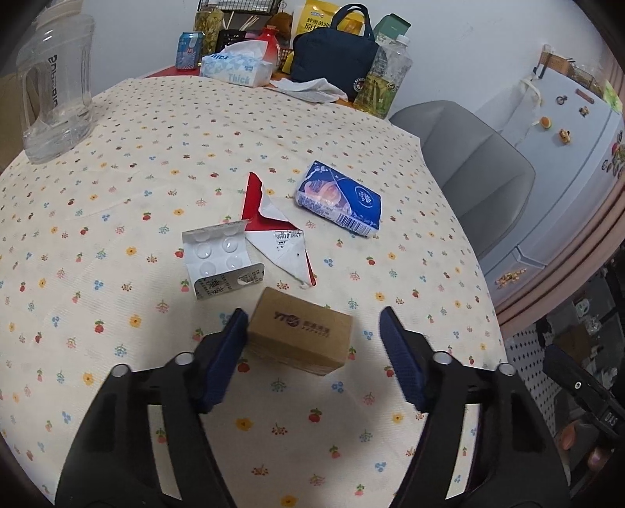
To crop away whatever lies beyond the empty blister pack @ [223, 258], on the side opposite the blue tissue pack @ [340, 203], which edge of the image would you trim, left or right?
A: right
B: left
Answer: B
From the camera's view, to catch the blue tissue pack @ [340, 203] before it topples sideways into the empty blister pack @ [223, 258], put the support on its right or left side?
A: right
B: left
Answer: B
